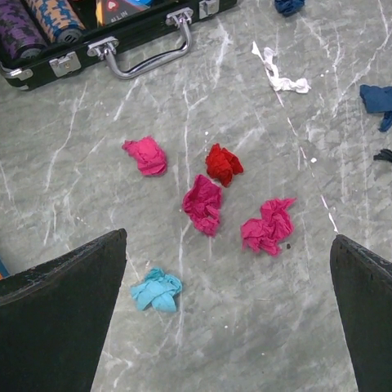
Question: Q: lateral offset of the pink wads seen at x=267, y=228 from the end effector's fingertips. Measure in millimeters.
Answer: 31 to the right

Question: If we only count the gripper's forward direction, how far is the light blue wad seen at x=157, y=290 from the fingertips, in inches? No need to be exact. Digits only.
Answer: 2

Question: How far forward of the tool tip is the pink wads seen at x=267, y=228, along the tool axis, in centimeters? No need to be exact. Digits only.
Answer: 12

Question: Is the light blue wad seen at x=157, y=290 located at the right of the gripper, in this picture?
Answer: no

